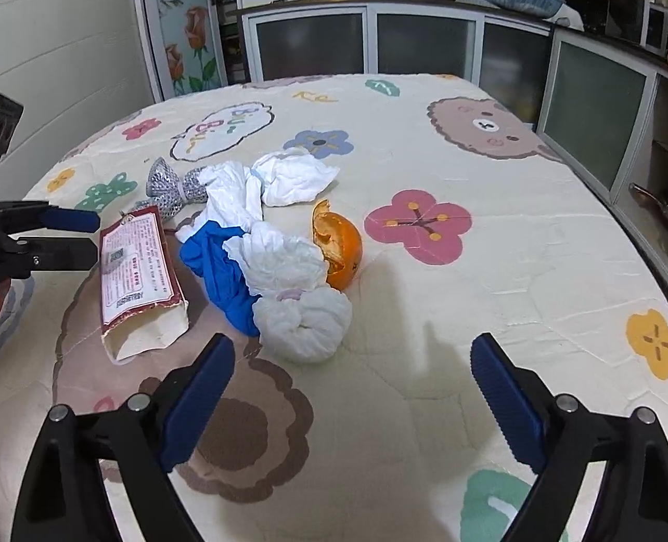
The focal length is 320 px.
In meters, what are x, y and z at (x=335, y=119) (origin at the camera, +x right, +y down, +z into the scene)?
(0.000, -0.205, 0.398)

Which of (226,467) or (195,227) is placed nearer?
(226,467)

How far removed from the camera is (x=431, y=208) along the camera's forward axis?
251 millimetres

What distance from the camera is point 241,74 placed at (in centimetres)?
230.7

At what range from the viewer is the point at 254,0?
121.1 cm

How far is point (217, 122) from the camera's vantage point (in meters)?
0.428

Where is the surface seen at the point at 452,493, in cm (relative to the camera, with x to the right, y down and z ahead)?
(5.1, 10.2, 11.1)

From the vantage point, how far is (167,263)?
183 mm

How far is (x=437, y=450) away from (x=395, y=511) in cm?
3.6

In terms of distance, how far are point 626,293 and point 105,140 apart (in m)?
0.759

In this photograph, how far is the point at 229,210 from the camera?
0.726ft

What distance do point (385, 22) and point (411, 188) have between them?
1.133 metres

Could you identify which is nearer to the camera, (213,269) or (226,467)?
(226,467)

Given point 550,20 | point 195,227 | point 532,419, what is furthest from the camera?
point 550,20

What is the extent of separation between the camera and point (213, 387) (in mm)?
95

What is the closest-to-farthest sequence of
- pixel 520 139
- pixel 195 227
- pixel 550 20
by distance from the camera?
pixel 195 227, pixel 520 139, pixel 550 20

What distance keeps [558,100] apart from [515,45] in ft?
1.054

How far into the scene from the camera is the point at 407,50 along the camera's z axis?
3.437 feet

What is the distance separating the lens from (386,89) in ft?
1.585

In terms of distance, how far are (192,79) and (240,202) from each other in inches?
87.47

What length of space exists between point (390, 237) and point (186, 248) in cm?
14.3

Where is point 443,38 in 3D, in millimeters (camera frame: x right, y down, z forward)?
(440, -953, 999)

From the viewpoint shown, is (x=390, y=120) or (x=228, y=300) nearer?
(x=228, y=300)
